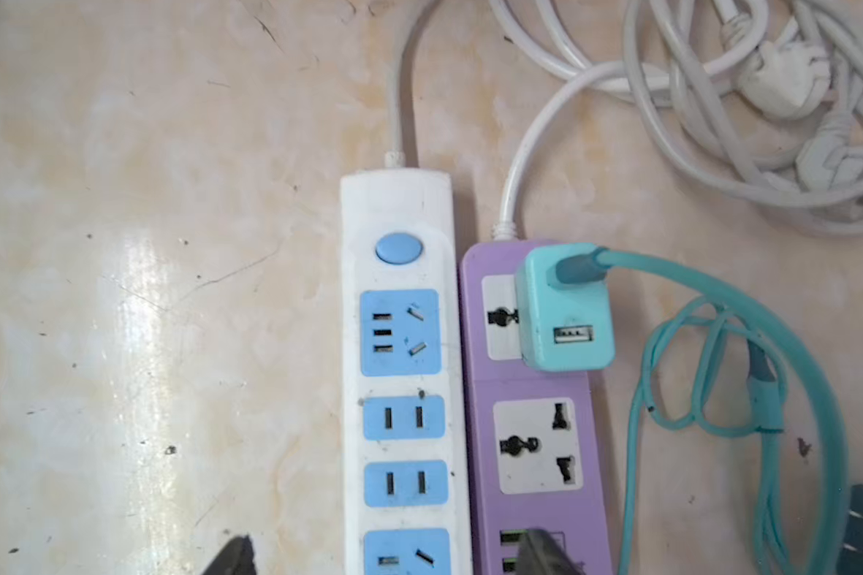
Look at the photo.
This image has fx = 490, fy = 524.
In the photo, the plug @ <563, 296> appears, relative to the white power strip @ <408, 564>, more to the right.
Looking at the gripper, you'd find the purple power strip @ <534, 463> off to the right in this shot.
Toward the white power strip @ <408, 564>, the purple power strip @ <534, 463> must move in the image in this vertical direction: down.
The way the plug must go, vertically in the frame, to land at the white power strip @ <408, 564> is down.
